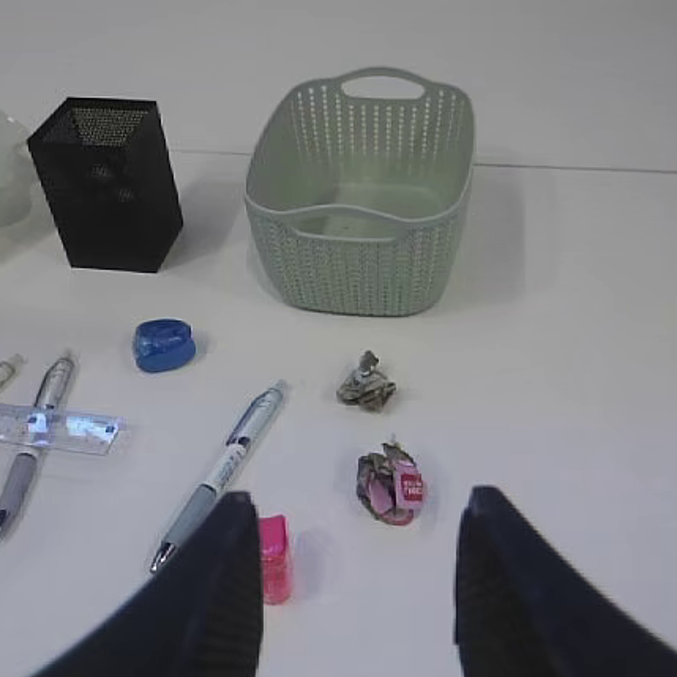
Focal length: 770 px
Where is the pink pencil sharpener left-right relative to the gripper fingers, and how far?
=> left 35mm
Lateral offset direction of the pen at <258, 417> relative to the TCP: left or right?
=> left
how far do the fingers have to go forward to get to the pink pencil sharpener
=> 202mm
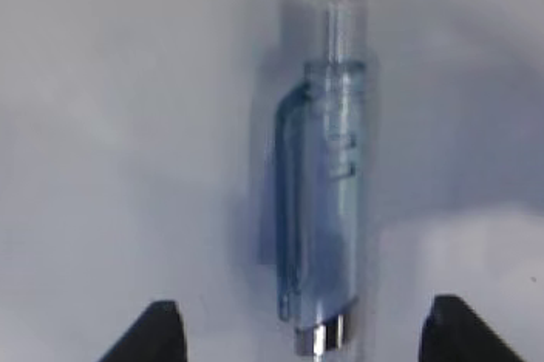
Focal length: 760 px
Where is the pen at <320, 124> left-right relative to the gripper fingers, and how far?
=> right 5mm
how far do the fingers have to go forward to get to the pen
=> 21mm
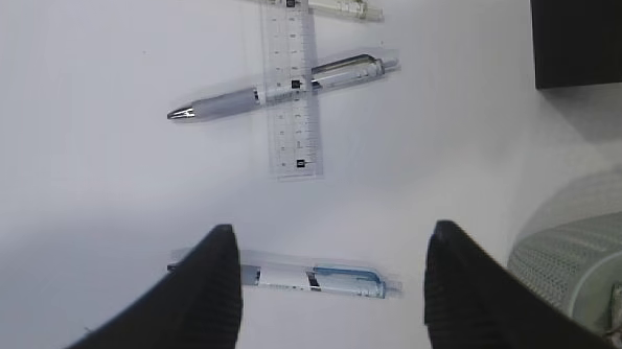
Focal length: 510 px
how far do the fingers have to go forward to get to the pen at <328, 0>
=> 233mm
